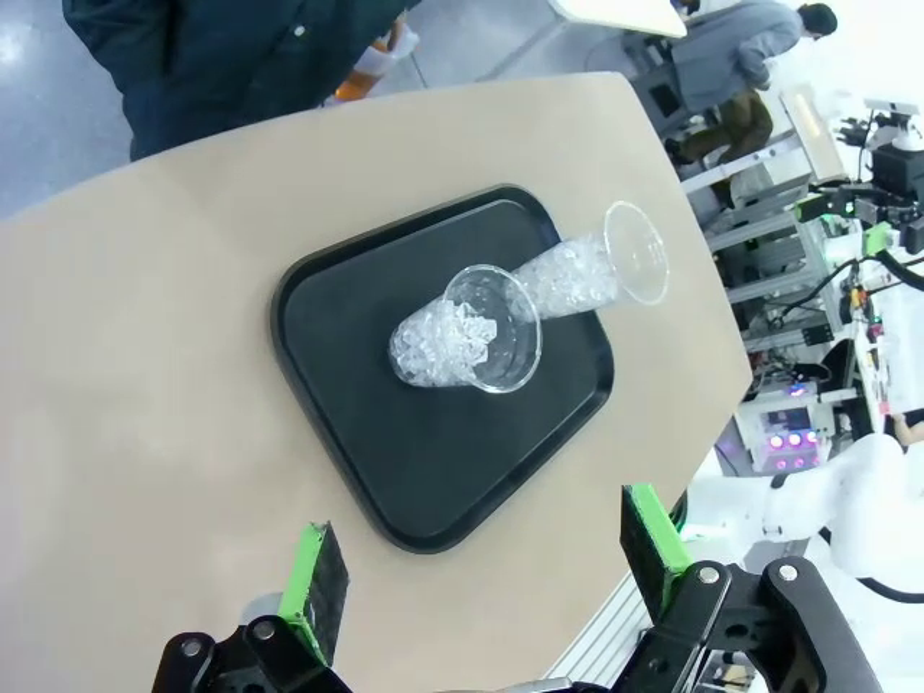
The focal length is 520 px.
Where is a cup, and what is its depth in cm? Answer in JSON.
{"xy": [477, 335], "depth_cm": 41.1}
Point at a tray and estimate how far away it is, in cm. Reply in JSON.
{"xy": [430, 461], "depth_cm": 44.2}
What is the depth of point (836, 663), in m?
0.06
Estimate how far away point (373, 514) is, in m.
0.39
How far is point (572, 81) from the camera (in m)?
0.67
